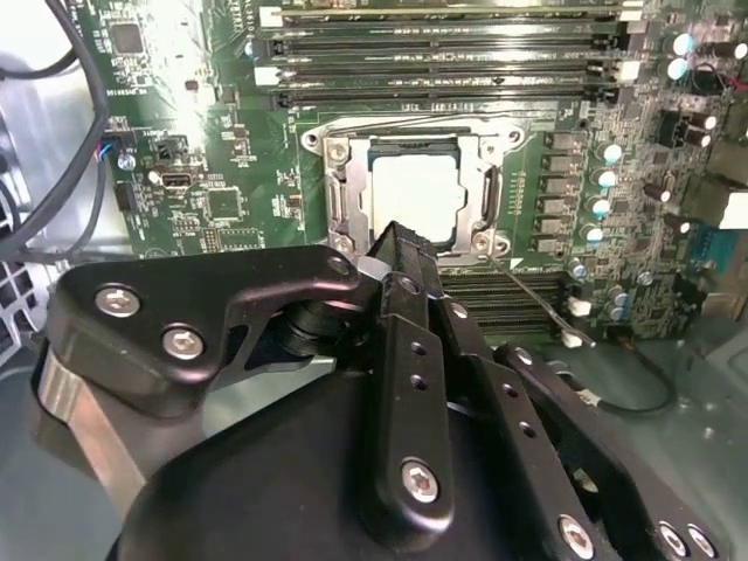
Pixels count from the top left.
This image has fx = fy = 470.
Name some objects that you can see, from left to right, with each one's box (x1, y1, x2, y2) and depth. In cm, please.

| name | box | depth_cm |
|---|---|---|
| black cable | [0, 49, 78, 81] | 20.1 |
| black cable | [0, 0, 109, 261] | 17.4 |
| green motherboard | [68, 0, 744, 337] | 21.6 |
| black cable | [597, 338, 678, 416] | 22.6 |

